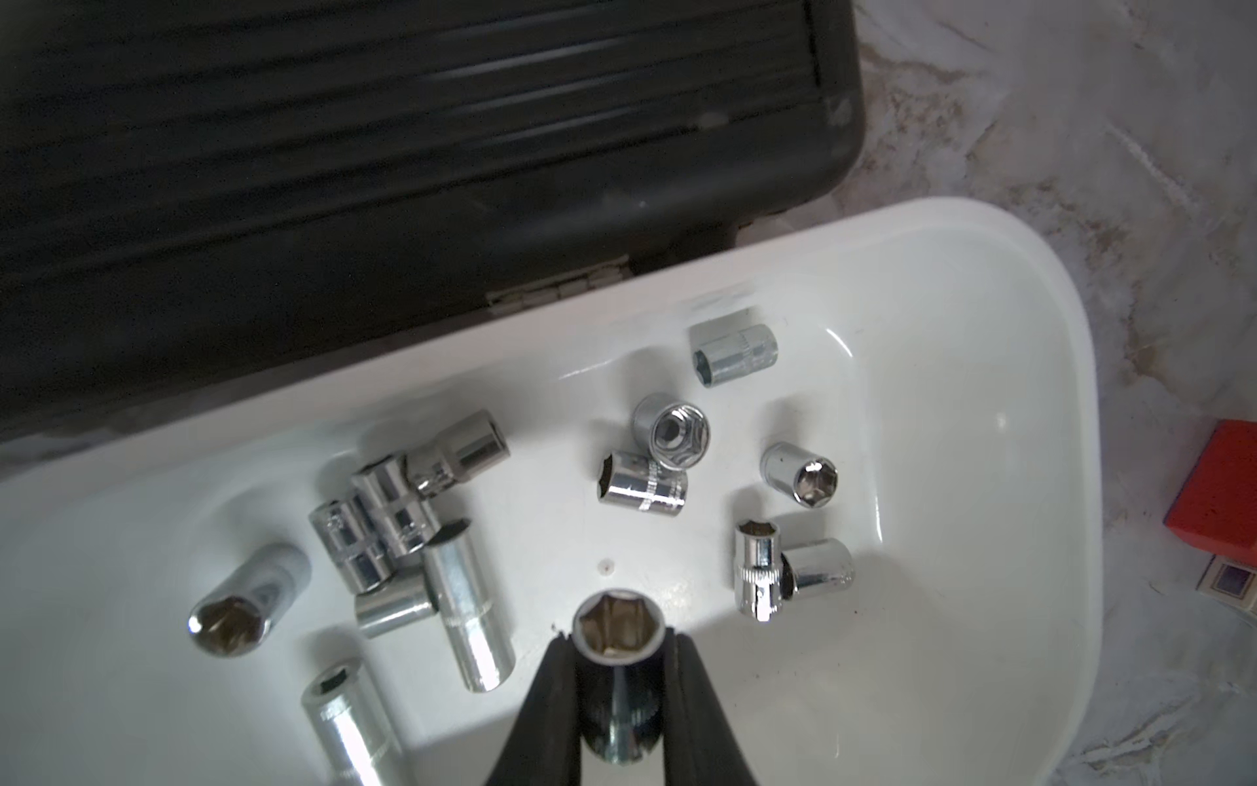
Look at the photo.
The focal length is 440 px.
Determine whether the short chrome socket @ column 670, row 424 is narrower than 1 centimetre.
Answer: No.
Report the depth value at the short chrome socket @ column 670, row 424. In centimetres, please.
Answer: 13.2 centimetres.
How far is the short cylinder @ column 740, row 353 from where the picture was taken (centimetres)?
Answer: 13.9 centimetres.
